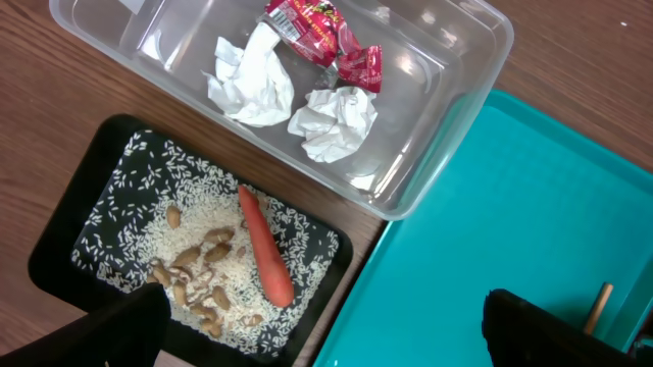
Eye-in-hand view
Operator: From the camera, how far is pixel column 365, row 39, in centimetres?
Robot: 35.0 centimetres.
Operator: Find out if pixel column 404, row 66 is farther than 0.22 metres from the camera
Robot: Yes.
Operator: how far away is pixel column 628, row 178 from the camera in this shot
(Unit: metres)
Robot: 0.369 metres.
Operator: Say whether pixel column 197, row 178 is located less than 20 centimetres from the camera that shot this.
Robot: No.
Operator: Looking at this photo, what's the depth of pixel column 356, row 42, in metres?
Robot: 0.325 metres.
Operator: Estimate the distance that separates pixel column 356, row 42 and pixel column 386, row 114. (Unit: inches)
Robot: 3.1 inches.
